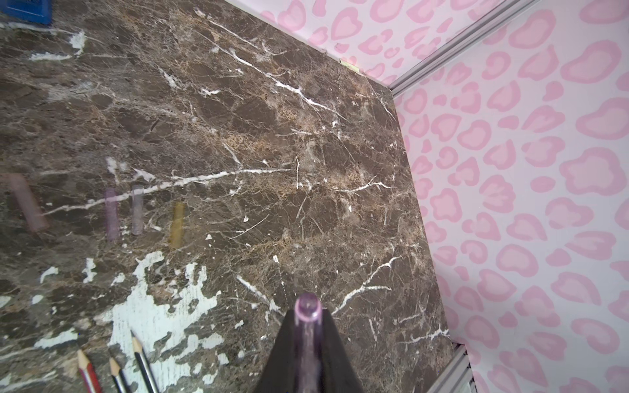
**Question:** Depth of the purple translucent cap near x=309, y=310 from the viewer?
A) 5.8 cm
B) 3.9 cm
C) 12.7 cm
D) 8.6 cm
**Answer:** D

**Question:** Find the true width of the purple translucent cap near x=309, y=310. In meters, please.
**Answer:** 0.011 m.

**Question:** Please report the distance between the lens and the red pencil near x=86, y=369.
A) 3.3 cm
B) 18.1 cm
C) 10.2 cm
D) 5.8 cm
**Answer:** B

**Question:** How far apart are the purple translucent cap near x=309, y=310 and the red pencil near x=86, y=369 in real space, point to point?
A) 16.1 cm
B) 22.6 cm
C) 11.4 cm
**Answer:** B

